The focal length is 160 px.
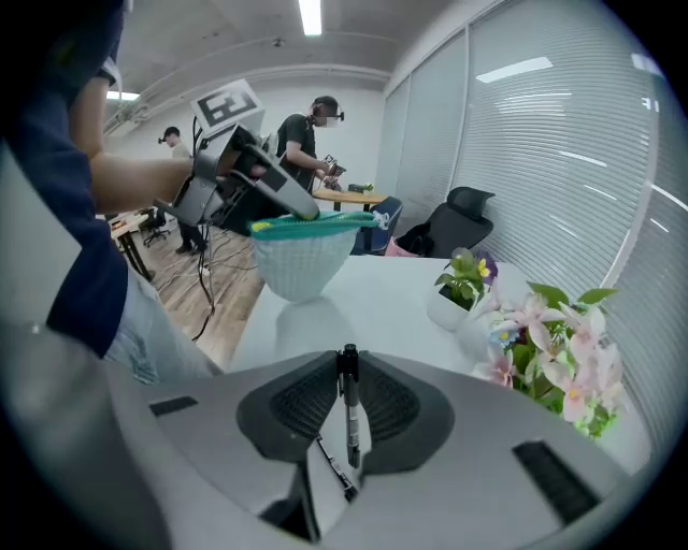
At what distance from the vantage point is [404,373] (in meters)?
0.07

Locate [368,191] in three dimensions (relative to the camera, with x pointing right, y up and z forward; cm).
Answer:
(21.6, 86.4, 163.0)

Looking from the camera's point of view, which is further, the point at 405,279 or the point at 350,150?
the point at 350,150

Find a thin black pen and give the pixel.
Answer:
(352, 414)

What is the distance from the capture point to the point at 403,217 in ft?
5.93

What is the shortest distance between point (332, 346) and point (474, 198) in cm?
97.5

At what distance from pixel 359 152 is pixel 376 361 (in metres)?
3.32

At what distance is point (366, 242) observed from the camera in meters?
1.20

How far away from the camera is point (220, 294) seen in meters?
1.30

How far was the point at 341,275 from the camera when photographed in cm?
40.6

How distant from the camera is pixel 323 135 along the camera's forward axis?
2.37 metres

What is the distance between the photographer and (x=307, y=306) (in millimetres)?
308

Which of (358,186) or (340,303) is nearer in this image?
(340,303)

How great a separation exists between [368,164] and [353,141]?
50.9 cm

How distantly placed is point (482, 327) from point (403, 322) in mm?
185

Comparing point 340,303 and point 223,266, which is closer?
point 340,303

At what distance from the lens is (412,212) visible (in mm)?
1602

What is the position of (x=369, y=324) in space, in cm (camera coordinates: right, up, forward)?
(3.8, -9.6, 28.4)
